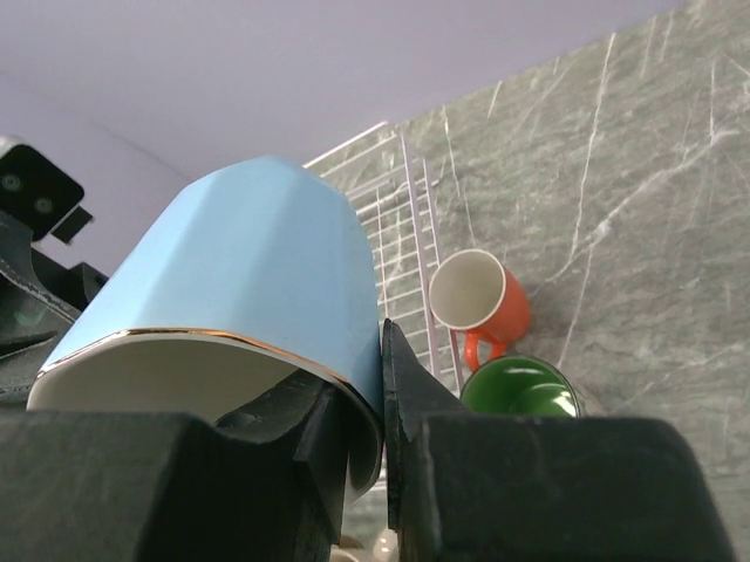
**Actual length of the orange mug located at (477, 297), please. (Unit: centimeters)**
10.9

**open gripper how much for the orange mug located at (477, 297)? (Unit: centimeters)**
7.8

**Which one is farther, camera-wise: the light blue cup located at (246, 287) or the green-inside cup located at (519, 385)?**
green-inside cup

